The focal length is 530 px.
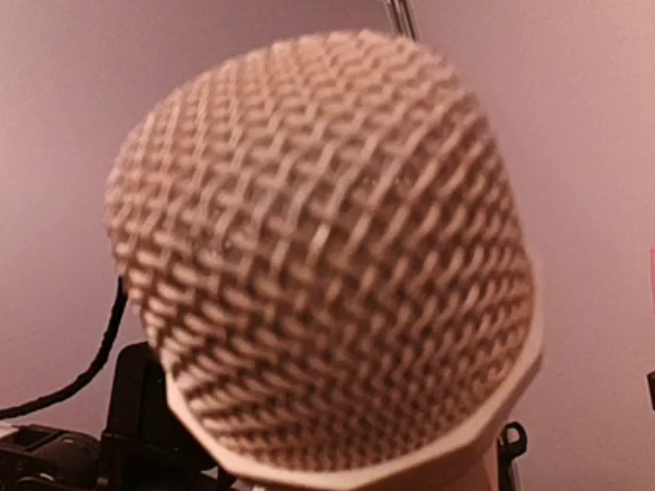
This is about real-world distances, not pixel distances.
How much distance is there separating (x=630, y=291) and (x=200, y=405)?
695mm

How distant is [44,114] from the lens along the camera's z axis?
1.857 ft

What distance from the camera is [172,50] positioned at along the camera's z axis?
667 mm

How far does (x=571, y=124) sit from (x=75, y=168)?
2.125 ft

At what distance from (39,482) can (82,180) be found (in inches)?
16.64

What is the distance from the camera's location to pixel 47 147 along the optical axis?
563 millimetres

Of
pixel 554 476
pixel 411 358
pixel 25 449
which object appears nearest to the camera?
pixel 411 358

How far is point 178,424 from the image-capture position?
25.6 cm

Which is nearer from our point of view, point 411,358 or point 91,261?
point 411,358

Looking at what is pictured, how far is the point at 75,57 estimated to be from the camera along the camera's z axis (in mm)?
595

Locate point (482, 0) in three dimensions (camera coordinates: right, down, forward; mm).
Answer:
(244, -396, 768)

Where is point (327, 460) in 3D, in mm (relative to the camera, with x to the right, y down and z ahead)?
(0, 26, 61)

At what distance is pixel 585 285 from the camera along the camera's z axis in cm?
68.1

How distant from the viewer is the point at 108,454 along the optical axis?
0.827ft

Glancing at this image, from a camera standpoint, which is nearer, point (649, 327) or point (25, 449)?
point (25, 449)

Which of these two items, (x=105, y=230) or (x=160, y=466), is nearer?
(x=160, y=466)

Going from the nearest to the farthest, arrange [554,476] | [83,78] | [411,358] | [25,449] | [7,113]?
[411,358] → [25,449] → [7,113] → [83,78] → [554,476]

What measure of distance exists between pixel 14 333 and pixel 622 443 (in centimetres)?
79.4

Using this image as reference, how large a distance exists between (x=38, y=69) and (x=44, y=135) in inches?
3.47

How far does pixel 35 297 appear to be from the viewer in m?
0.531

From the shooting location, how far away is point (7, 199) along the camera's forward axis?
530 mm

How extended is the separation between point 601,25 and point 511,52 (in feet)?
0.522

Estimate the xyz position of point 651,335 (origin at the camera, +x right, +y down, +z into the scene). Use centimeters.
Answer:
(42.1, 12.0, 59.7)
